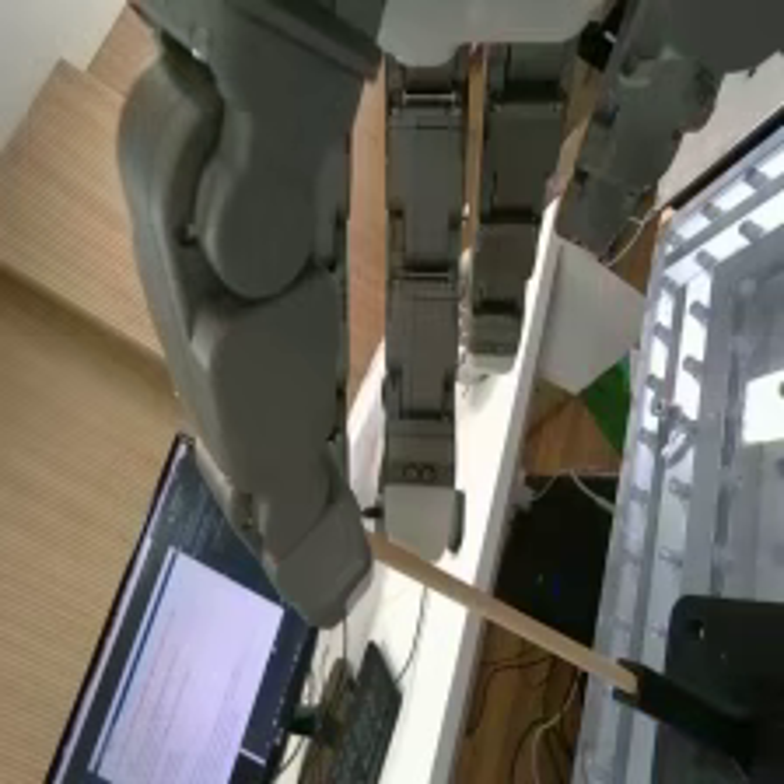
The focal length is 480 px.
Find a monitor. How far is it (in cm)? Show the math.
Location: (183, 666)
Edges: (113, 608), (303, 681)
Apparent span = sqrt((303 - 113)^2 + (681 - 608)^2) = 204 px
Real span ≈ 32.5 cm
Depth = focal length * real span / apparent span = 480 * 32.5 / 204 = 76.5 cm
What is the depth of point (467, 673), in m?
0.499
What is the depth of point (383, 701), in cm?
61.6
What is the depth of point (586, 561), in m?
0.755
